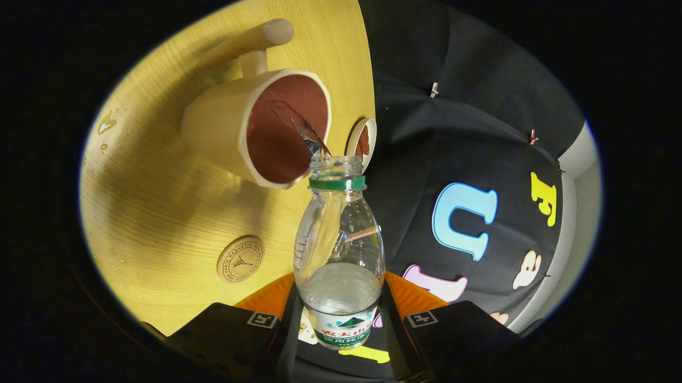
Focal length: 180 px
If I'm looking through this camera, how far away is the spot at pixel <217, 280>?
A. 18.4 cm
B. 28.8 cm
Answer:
A
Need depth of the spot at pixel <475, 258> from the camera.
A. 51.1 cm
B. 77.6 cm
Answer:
A
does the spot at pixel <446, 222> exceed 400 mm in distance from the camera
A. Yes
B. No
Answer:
A
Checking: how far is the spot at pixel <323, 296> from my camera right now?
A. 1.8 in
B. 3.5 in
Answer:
B
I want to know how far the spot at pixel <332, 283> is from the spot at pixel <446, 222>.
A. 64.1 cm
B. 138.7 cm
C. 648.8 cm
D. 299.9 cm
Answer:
A
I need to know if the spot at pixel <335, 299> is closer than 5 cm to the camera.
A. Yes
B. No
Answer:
B
